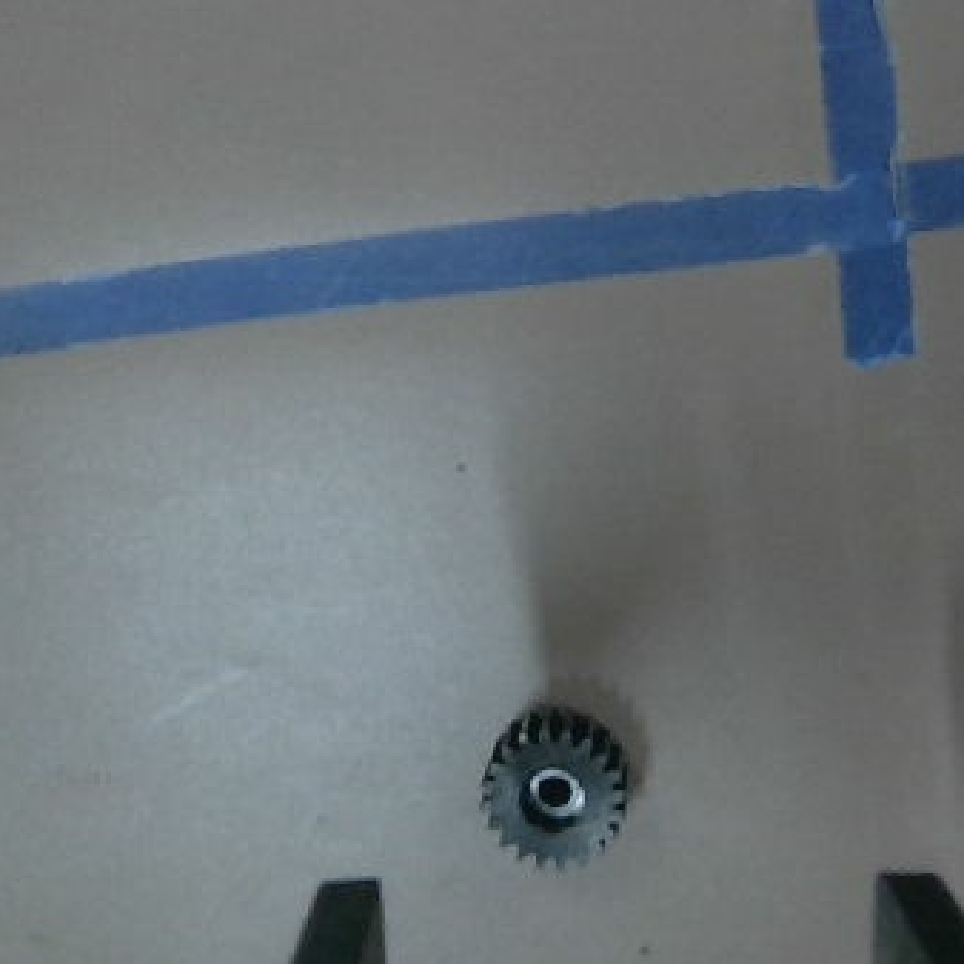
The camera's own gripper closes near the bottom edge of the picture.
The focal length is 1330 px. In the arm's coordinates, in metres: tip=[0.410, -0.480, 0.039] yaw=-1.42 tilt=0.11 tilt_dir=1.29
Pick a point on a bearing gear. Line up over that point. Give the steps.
Bearing gear: at (557, 774)
Going straight down, the gripper lands at: (634, 822)
Offset right in the picture ≈ -0.011 m
Offset up in the picture ≈ 0.010 m
Picture right, in the arm's axes = (cos(yaw), sin(yaw)) = (cos(-1.42), sin(-1.42)) = (0.150, -0.989)
Picture up, in the arm's axes = (-sin(yaw), cos(yaw)) = (0.989, 0.150)
Move = offset right × picture right + offset up × picture up = -0.011 × (0.150, -0.989) + 0.010 × (0.989, 0.150) = (0.008, 0.012) m
Goal = tip + move = (0.410, -0.480) + (0.008, 0.012) = (0.418, -0.468) m
Distance to move = √(0.008² + 0.012²) = 0.014 m
Lined up already (within 0.02 m)? 0.014 < 0.02, so yes
